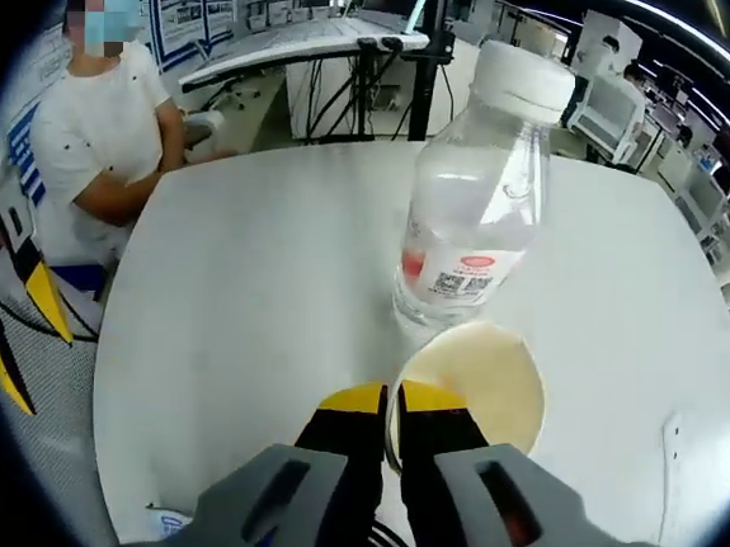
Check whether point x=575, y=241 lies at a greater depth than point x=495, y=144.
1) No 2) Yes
2
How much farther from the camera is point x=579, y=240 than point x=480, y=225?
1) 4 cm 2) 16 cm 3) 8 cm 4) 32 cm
2
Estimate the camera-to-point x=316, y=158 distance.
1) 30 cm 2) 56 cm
1
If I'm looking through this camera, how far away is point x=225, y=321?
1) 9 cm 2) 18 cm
2
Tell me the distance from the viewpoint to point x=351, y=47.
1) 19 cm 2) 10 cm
1
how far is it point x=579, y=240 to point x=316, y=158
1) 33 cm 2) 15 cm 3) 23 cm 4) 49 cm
1
